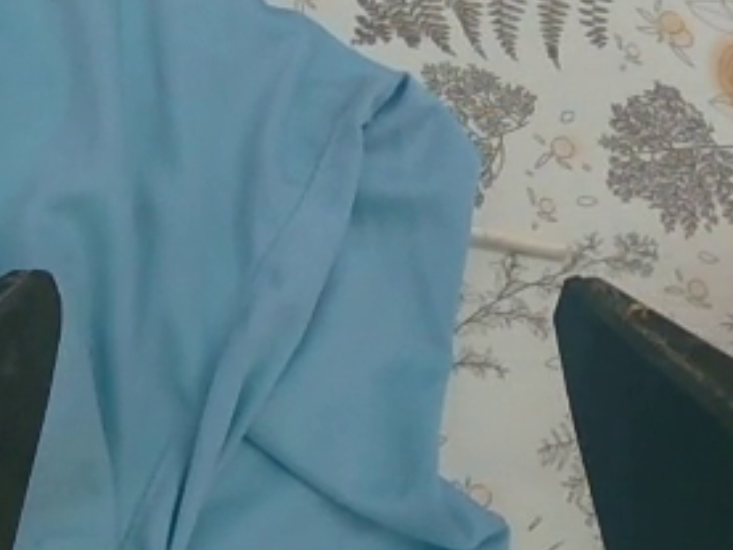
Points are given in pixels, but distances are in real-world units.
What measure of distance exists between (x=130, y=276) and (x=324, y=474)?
85 millimetres

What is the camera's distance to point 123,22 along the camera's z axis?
34.8cm

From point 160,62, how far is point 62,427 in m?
0.126

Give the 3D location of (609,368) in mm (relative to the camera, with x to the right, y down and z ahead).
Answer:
(29, 11, 129)

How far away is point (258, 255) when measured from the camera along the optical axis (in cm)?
33.5

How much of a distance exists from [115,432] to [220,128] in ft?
0.344

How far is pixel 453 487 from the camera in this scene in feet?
1.122

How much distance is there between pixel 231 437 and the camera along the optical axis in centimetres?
32.3

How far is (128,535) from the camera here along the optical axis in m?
0.306

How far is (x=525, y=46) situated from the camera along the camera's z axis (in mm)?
408

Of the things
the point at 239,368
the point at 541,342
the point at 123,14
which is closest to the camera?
the point at 239,368

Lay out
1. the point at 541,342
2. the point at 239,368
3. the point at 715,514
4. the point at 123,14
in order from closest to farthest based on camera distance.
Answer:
the point at 715,514
the point at 239,368
the point at 123,14
the point at 541,342

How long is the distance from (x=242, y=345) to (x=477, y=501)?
0.096 m

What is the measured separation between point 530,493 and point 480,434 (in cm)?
2.5

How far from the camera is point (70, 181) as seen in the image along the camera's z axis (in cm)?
31.8

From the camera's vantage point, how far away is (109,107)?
1.081ft

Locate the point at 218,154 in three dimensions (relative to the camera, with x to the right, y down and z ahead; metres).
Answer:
(-0.049, -0.040, 0.343)

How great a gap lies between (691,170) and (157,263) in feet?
0.699

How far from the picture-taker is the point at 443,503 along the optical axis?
1.097ft

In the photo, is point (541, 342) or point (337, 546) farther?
point (541, 342)

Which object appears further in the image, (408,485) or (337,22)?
(337,22)

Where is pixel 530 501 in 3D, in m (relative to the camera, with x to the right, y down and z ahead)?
(0.054, 0.075, 0.357)

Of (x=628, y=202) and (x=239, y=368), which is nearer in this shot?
(x=239, y=368)
